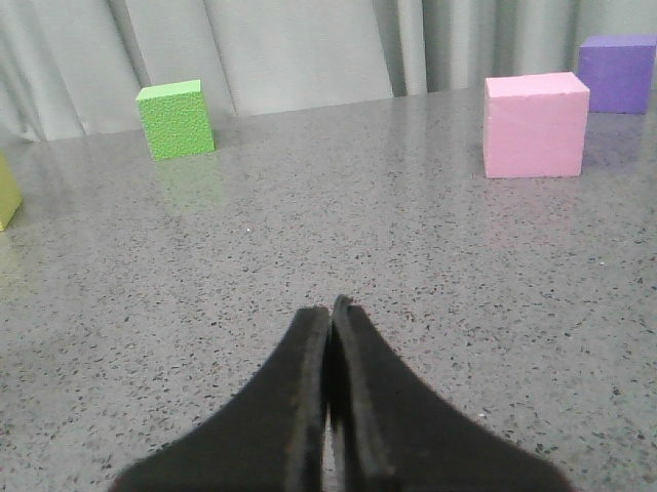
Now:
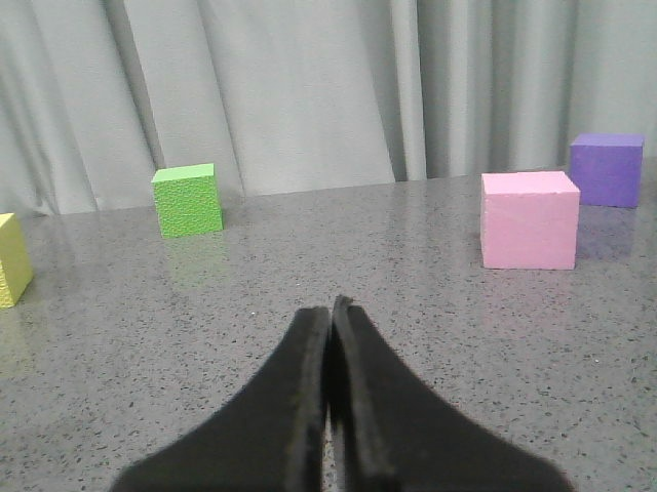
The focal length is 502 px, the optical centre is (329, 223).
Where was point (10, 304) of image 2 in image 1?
[1, 229]
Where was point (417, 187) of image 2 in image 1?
[417, 101]
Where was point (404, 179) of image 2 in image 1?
[404, 94]
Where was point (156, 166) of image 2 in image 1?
[141, 86]
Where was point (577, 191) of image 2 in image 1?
[586, 90]
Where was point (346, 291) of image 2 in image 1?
[343, 206]
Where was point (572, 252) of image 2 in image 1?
[579, 158]
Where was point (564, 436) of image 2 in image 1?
[567, 335]
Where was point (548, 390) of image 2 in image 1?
[552, 292]
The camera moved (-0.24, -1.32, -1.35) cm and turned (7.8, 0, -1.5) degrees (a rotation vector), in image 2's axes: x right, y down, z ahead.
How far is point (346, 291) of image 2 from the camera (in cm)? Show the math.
Same point in image 1: (343, 206)
Lens distortion: small
Without the rotation = (343, 206) rotated by (-7.8, 0, 1.5) degrees = (343, 275)
Parallax in y = 275 - 291 = -16 px
Pixels from centre = 275 - 223 = 52 px
Depth = (focal length × move down - pixels from centre × move ahead) / parallax = (502 × (-1.32) - 52 × (-1.35)) / (-16) = (-662.64 - (-70.2)) / (-16) = -592.44 / (-16) = 37.0 cm
